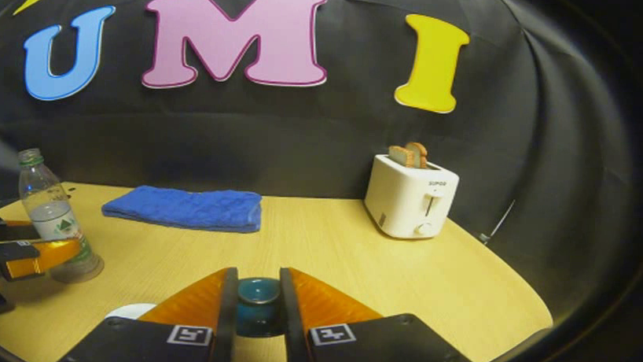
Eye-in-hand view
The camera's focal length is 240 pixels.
| depth at the folded blue towel at [185, 208] | 41.8cm. |
| the wooden table at [381, 268] camera distance | 33.8cm. |
| dist the wooden table at [381, 268] to the dark teal teacup lid at [258, 296] | 27.4cm. |
